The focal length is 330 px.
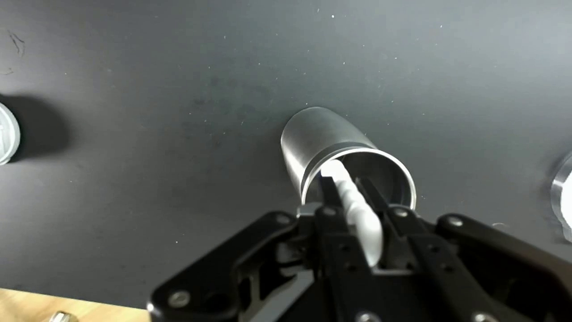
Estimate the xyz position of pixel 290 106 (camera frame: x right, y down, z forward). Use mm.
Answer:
(4, -76, 448)

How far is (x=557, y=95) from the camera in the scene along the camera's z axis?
46.7 cm

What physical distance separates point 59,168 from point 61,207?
58mm

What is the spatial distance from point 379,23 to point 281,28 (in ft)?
0.42

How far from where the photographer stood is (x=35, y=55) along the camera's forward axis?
41.1 centimetres

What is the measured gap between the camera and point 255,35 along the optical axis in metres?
0.42

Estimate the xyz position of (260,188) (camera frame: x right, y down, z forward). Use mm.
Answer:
(-39, 39, 478)

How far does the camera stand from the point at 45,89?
16.64 inches

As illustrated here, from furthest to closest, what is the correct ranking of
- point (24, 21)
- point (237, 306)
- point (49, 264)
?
point (49, 264) → point (24, 21) → point (237, 306)

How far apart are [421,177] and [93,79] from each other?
47.2 cm

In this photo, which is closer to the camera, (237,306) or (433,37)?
(237,306)

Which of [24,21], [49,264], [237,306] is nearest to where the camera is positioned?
[237,306]

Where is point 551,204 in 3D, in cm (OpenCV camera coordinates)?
(41.3, 6.6, 51.3)

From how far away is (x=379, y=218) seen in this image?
0.13 m

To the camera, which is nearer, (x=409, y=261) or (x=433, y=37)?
(x=409, y=261)

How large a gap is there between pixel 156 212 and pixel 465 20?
50.0 centimetres

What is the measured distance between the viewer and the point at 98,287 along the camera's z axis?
0.51 m

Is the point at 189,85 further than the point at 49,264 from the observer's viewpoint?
No

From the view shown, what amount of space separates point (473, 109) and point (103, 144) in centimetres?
51.5

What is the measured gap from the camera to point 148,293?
513 millimetres

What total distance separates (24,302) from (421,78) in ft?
5.38

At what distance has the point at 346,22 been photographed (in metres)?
0.42

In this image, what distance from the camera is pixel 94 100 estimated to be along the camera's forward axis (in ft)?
1.41
